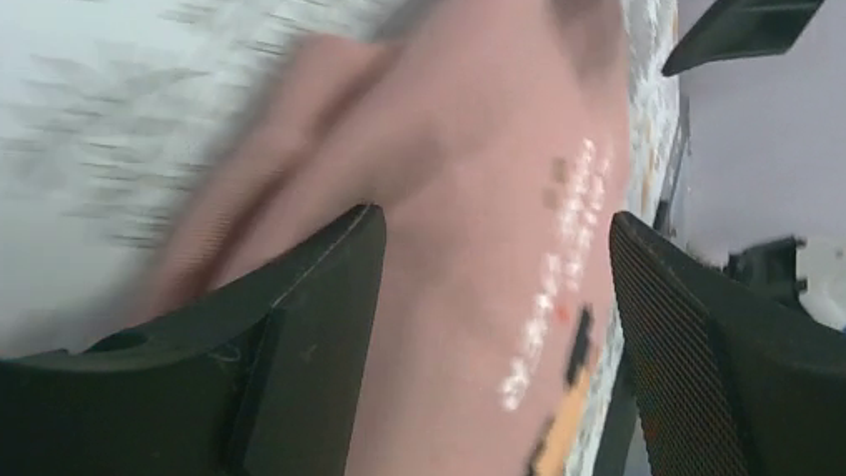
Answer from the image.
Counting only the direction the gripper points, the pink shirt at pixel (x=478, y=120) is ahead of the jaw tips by 4.4 centimetres.
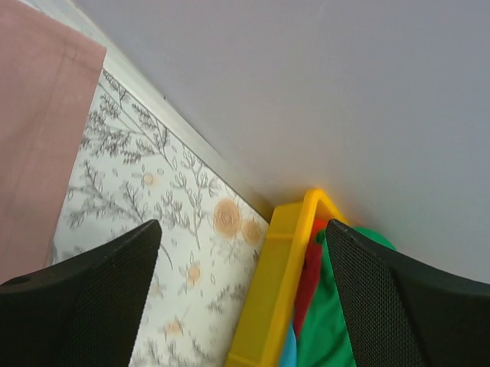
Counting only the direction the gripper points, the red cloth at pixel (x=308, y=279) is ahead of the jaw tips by 3.0 centimetres.
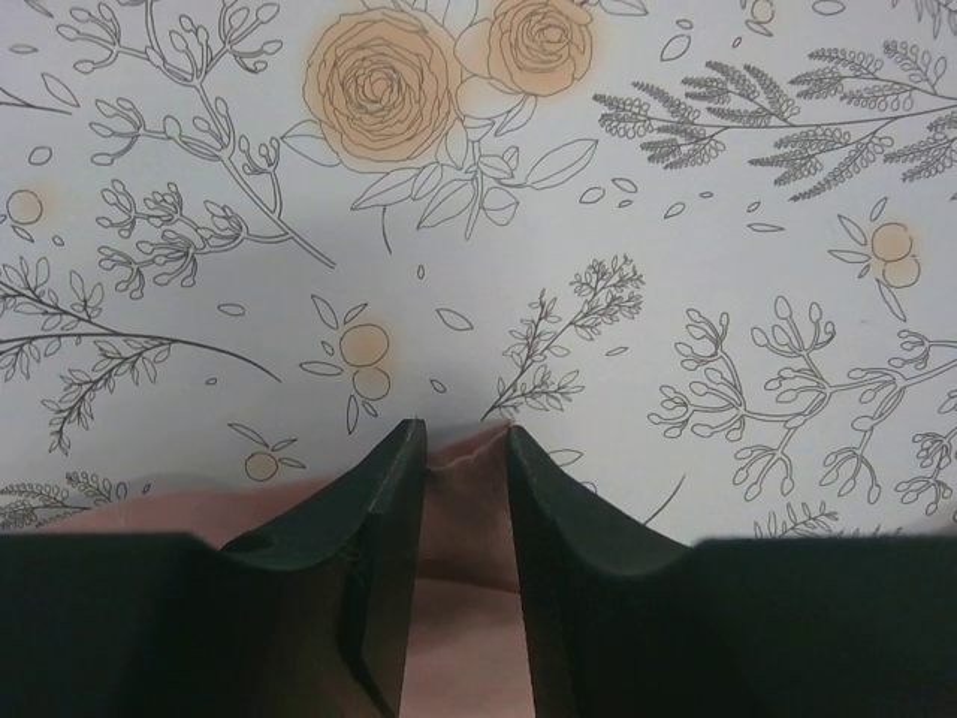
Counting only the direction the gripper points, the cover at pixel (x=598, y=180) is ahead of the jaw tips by 5.0 centimetres.
